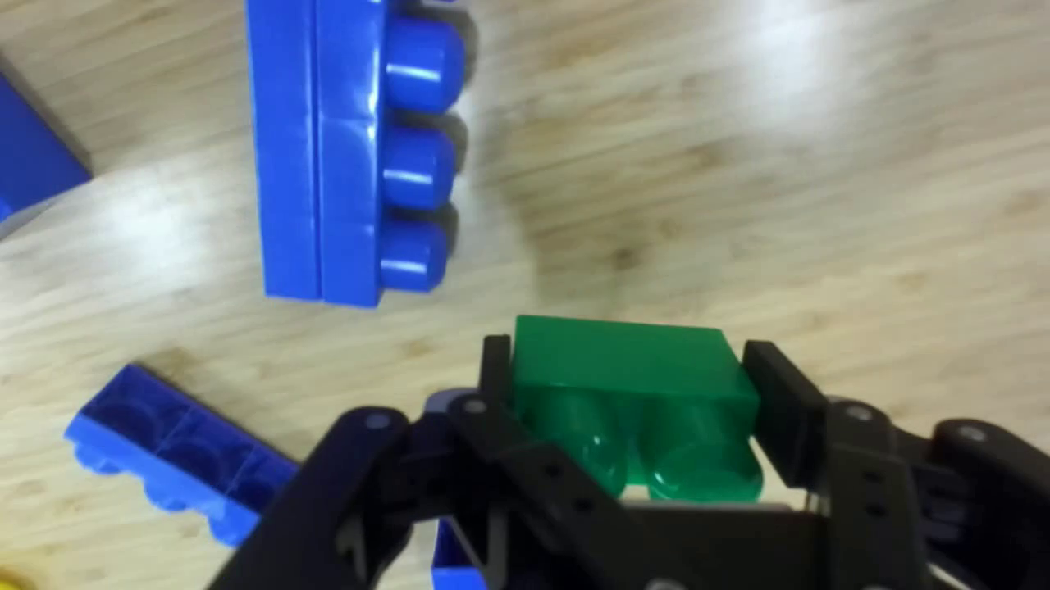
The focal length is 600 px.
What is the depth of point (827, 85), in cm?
19.8
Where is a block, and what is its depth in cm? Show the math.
Position in the image: (143, 433)
Edge pixels: (149, 501), (207, 408)
Span in the image = sqrt((207 - 149)^2 + (501 - 408)^2) = 110 px
Actual span ≈ 4.5 cm
Distance from the camera = focal length * actual span / span in the image = 600 * 4.5 / 110 = 24.5 cm
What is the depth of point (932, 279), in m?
0.230
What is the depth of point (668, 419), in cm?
14.9
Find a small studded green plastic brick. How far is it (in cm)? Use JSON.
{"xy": [632, 390], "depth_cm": 15.3}
